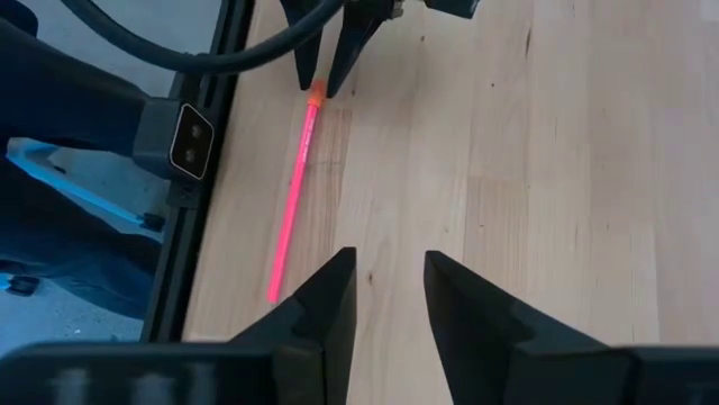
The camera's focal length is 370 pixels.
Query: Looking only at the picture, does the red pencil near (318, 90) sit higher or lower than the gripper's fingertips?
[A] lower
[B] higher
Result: [B]
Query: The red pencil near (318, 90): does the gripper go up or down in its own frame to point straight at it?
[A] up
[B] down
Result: [A]
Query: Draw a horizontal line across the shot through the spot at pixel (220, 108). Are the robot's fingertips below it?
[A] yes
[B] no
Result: [A]
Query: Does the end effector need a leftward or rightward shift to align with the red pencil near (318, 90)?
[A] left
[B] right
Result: [A]
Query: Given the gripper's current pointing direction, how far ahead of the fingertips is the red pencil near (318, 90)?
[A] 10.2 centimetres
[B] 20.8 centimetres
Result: [B]
